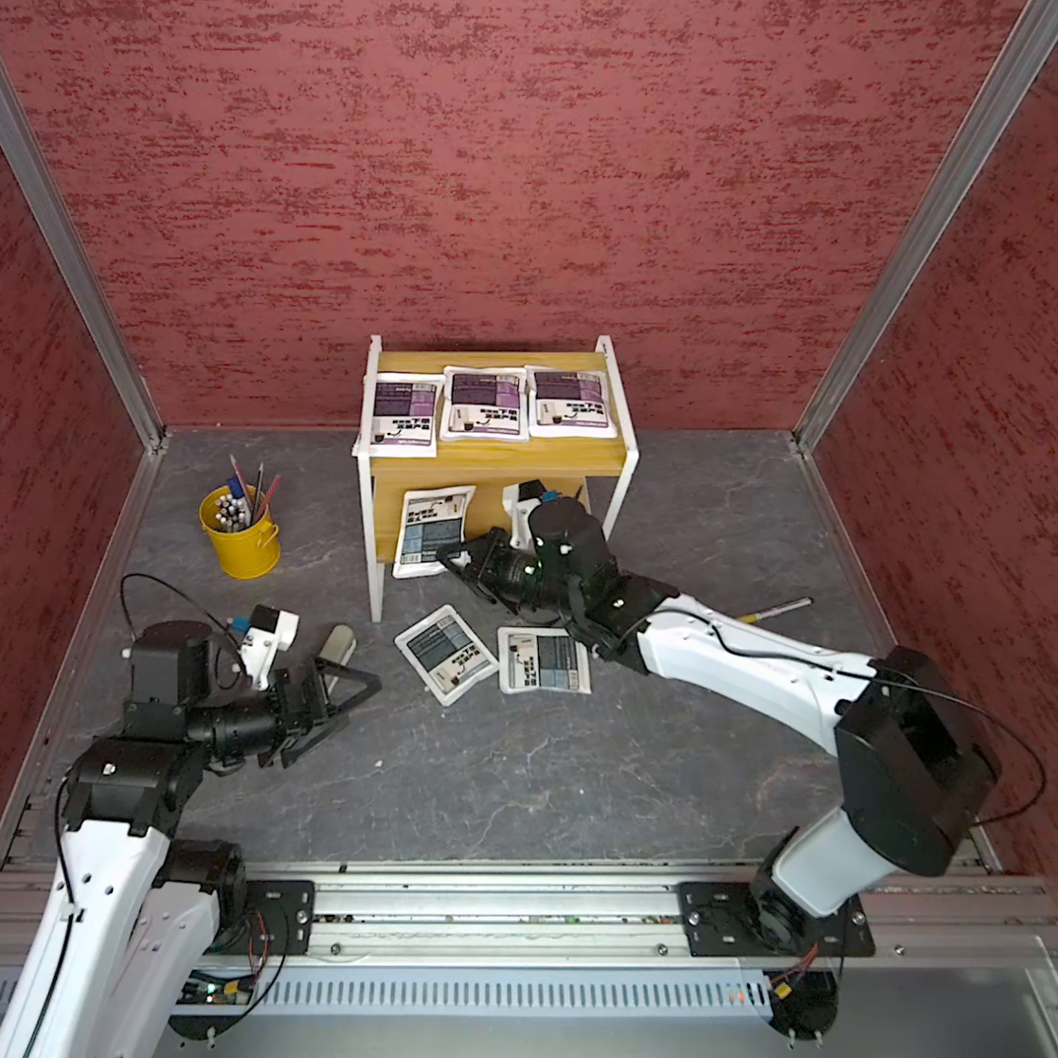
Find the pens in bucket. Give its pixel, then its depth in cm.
(233, 510), 90.3 cm
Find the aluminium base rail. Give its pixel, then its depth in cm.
(364, 921), 76.6 cm
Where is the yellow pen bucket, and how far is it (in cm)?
(254, 551), 99.7 cm
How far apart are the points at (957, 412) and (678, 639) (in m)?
0.636
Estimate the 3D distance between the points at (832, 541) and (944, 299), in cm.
38.7
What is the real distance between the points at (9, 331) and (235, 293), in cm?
30.8
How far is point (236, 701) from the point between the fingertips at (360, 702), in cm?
13.0
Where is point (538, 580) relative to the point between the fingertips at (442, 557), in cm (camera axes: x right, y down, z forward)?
10.1, 1.4, -10.8
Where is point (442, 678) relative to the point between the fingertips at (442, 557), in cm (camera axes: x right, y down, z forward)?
-0.1, 17.4, 10.5
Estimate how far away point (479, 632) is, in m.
0.977
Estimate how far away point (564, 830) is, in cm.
81.9
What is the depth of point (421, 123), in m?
0.854
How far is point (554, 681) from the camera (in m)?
0.923
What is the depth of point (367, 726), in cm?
89.5
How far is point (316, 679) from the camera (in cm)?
62.7
